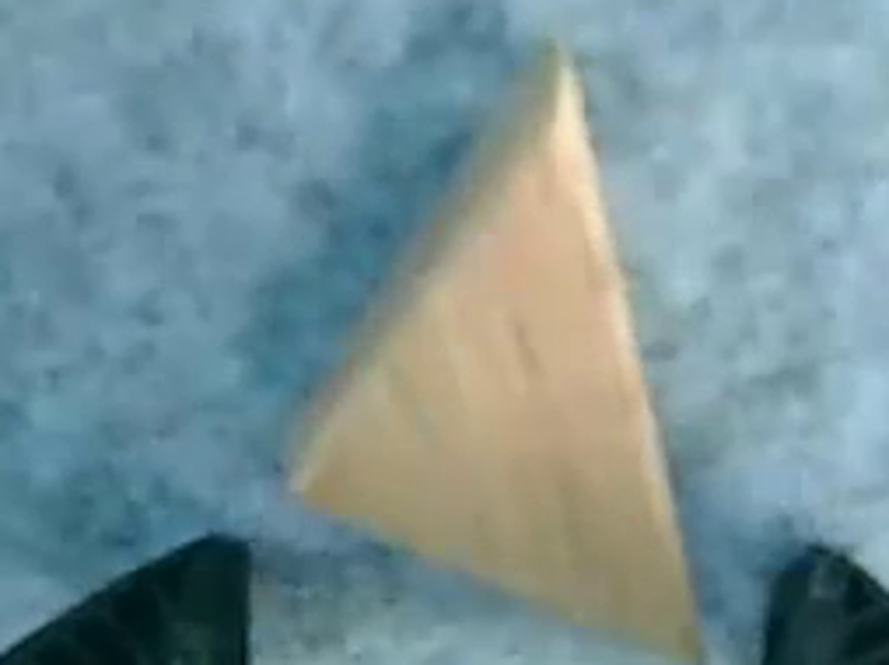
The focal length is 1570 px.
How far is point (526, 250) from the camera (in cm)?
9.7
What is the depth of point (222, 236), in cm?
10.4
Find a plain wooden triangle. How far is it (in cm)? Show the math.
Location: (481, 432)
Opposite edges: (303, 428), (634, 352)
Apparent span = sqrt((634 - 303)**2 + (428 - 352)**2) = 340 px
True span ~ 2.3 cm
Distance = focal length * true span / apparent span = 1570 * 2.3 / 340 = 10.6 cm
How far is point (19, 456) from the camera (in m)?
0.113
